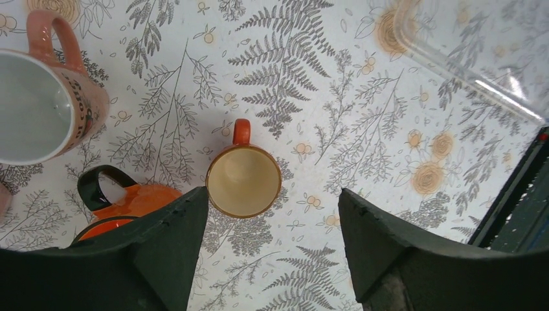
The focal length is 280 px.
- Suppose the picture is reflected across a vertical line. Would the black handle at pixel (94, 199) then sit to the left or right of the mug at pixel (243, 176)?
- Right.
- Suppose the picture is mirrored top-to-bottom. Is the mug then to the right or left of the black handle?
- Right.
